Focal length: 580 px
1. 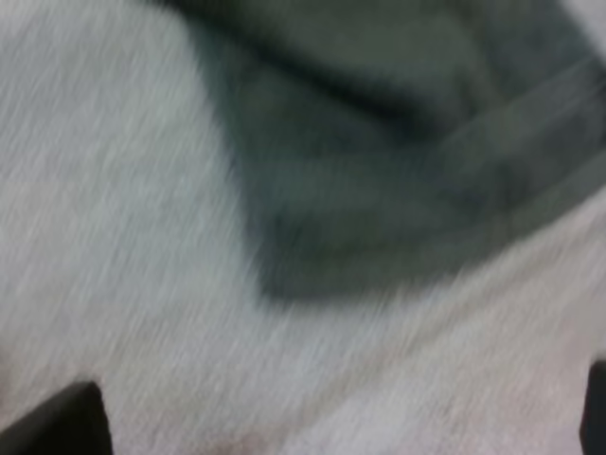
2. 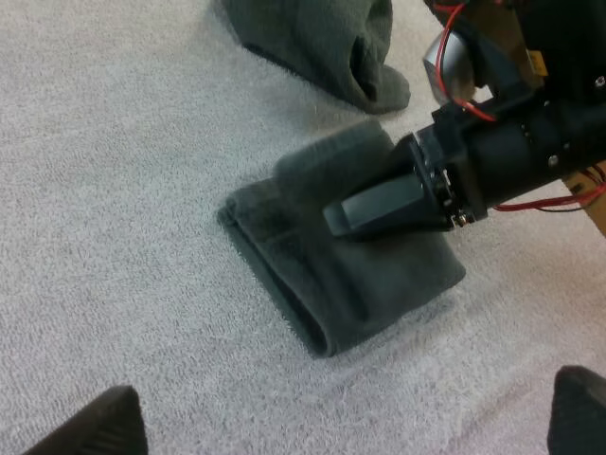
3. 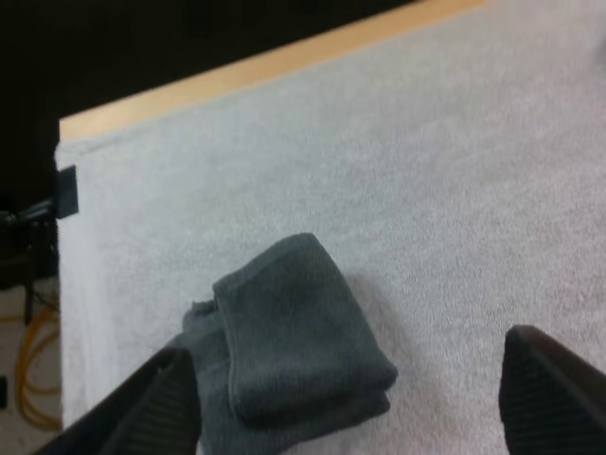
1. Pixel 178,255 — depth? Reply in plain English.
Close to 578 mm.
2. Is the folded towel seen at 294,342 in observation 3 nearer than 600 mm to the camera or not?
yes
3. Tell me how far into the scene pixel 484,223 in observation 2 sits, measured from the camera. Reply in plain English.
About 515 mm.
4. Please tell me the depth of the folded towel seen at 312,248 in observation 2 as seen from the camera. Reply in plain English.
Its depth is about 384 mm.
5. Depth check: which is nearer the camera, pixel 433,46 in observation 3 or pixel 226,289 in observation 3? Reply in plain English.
It looks like pixel 226,289 in observation 3 is nearer.
